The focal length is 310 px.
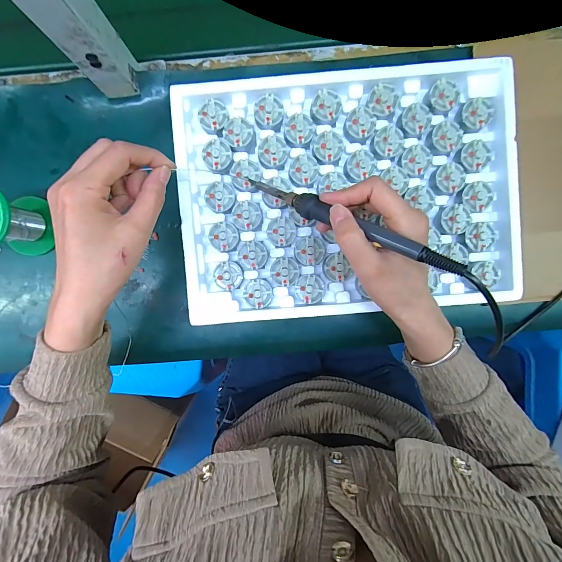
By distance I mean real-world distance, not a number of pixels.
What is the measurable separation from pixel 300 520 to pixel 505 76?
1.425 feet

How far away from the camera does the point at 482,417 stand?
28.2cm

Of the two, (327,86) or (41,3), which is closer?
(41,3)

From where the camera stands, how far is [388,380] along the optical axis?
19.58 inches

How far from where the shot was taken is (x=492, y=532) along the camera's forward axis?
18.2 centimetres

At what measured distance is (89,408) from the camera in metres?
0.259

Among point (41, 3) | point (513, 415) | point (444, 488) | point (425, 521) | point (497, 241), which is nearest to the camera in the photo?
point (425, 521)

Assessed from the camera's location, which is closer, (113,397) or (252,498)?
(252,498)

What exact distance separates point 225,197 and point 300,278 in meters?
0.116

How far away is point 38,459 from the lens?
25.5 cm

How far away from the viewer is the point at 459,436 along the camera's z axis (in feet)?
1.006

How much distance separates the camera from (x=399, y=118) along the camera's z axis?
327 millimetres

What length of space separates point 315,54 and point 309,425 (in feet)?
1.454

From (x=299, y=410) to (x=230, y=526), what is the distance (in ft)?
0.651

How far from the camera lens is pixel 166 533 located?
201 mm

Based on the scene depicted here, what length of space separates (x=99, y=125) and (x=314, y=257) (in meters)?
0.297

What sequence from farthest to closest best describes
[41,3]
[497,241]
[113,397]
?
[113,397] → [497,241] → [41,3]

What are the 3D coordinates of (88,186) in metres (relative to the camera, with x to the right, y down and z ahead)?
(-0.133, -0.065, 0.211)

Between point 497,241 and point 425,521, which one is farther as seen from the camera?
point 497,241

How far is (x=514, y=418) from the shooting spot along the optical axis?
28.6cm

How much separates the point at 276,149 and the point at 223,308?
0.175m

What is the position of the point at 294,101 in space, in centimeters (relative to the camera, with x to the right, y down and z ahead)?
(1.5, -18.9, 32.3)

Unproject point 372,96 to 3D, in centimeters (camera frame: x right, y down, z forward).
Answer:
(9.4, -19.1, 31.7)
